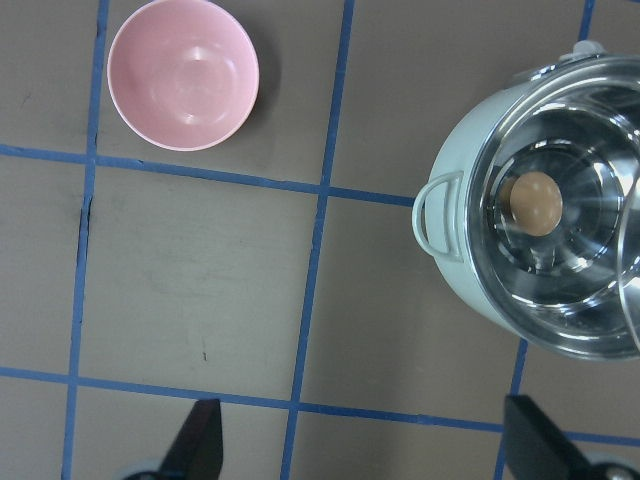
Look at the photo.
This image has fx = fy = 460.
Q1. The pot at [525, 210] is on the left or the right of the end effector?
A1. Relative to the gripper, the pot at [525, 210] is on the right.

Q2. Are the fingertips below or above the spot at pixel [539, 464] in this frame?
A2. The fingertips appear above the spot at pixel [539, 464] in the frame.

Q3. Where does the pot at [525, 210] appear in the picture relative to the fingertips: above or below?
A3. The pot at [525, 210] appears above the fingertips in the picture.

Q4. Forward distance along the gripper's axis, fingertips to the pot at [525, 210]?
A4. Only counting the approach direction, the pot at [525, 210] is forward of the fingertip plane by 27.3 centimeters.

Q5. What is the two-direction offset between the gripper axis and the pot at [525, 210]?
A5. In the gripper's frame, pointing the fingers straight at the pot at [525, 210] calls for a shift of 17.4 centimeters right and 5.8 centimeters up.

